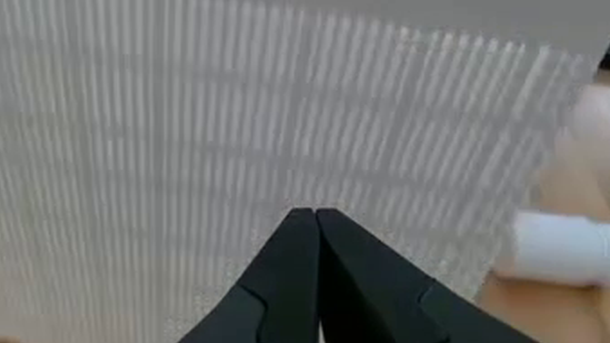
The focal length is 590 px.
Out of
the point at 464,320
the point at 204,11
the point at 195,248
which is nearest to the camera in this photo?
the point at 464,320

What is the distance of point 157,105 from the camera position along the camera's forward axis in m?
0.172

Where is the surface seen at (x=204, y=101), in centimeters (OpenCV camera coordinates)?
(-3.0, -2.1, 17.0)

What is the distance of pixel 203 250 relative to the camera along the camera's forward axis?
0.689 ft

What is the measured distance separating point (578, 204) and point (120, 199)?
355 millimetres

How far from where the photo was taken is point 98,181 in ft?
0.641

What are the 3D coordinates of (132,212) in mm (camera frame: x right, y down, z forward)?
(-61, 14, 202)

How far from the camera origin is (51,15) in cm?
15.7

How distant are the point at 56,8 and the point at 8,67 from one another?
30 millimetres

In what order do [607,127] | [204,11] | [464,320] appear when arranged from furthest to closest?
[607,127] → [204,11] → [464,320]

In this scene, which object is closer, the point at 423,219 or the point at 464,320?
the point at 464,320

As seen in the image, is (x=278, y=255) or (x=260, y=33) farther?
(x=260, y=33)

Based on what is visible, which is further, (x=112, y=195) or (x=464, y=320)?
(x=112, y=195)

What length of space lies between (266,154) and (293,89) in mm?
25

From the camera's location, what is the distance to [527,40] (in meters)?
0.148

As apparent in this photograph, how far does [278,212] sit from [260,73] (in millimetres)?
52

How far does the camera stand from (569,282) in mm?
347

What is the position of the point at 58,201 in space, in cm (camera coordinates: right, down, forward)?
(-8.9, 1.1, 20.4)

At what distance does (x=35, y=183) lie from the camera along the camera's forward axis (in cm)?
20.0

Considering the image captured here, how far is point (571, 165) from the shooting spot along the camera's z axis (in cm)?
48.7

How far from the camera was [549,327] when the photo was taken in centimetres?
33.7

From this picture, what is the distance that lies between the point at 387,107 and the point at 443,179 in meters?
0.030

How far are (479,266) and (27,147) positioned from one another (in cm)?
15.6
